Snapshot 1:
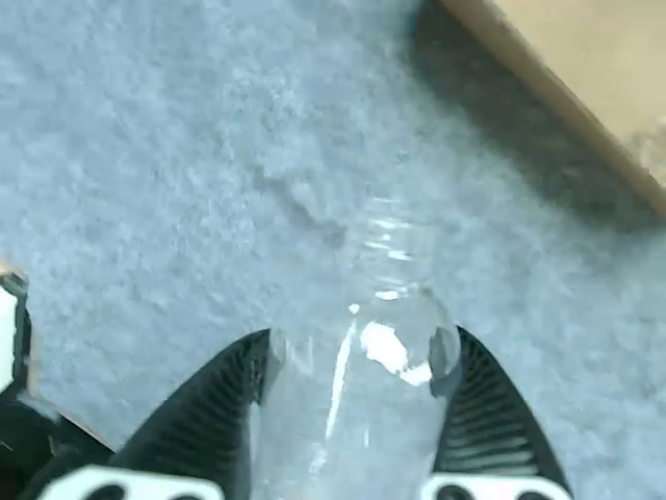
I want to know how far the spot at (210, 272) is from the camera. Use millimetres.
210
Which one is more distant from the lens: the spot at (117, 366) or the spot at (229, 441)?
spot at (117, 366)
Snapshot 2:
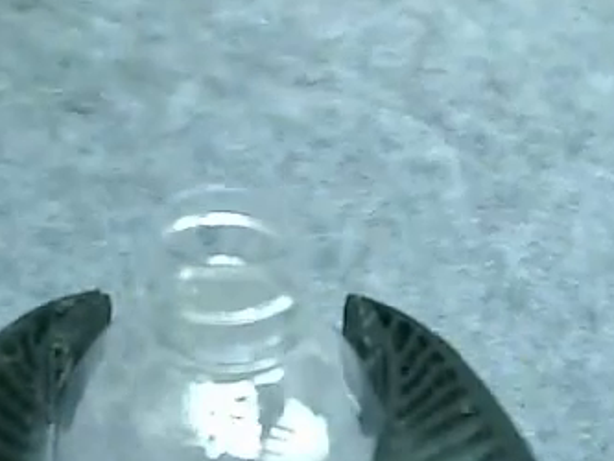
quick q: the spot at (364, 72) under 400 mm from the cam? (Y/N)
Y
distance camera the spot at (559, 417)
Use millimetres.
224
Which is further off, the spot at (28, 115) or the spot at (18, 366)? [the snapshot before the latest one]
spot at (18, 366)
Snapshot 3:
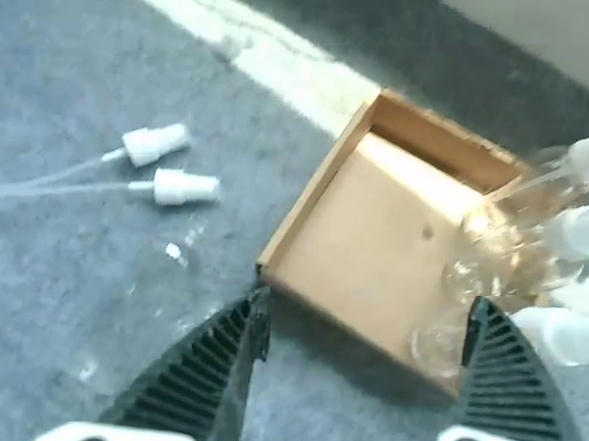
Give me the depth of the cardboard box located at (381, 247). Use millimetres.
297
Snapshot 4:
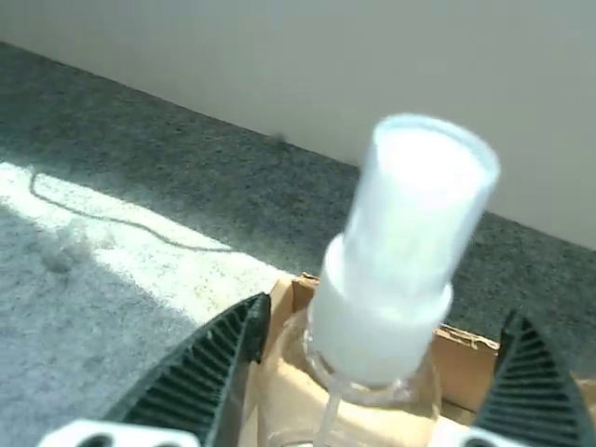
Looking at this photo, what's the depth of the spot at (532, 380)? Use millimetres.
86
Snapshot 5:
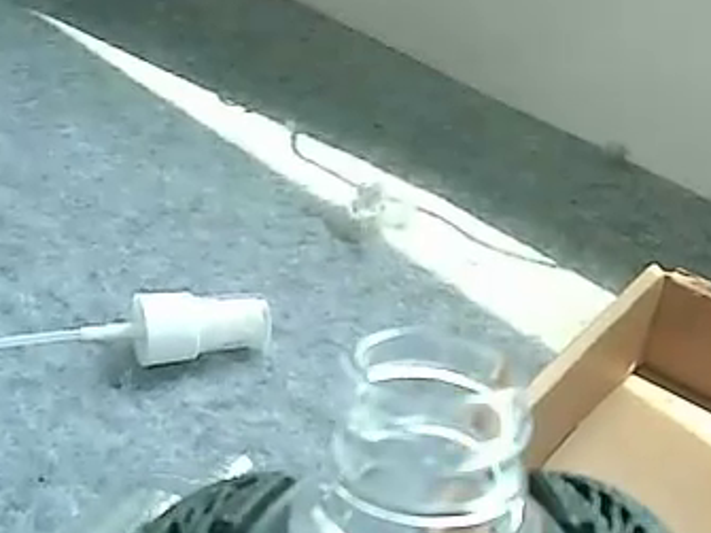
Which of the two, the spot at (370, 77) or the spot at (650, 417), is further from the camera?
spot at (370, 77)
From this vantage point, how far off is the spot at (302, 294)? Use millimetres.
355
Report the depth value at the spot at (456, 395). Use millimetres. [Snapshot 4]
175
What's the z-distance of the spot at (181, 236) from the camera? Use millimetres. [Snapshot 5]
376
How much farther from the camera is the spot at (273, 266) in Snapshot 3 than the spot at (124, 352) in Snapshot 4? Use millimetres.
85
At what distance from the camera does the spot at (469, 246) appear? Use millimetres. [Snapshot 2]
210
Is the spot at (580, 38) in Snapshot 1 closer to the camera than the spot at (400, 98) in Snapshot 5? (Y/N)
Y
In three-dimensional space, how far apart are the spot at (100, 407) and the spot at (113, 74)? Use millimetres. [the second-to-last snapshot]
308
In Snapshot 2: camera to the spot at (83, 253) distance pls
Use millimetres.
187
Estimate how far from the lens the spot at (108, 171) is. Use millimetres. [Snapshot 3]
305
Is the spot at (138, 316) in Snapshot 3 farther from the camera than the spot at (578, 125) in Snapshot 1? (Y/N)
Y
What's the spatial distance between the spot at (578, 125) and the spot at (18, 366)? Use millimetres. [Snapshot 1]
264
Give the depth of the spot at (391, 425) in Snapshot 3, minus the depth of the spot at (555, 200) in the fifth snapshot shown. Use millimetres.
-181
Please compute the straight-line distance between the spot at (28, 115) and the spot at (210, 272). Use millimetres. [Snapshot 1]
95
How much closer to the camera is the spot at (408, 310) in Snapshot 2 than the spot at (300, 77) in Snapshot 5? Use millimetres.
307
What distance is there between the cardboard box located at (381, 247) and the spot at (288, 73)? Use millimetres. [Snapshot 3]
156
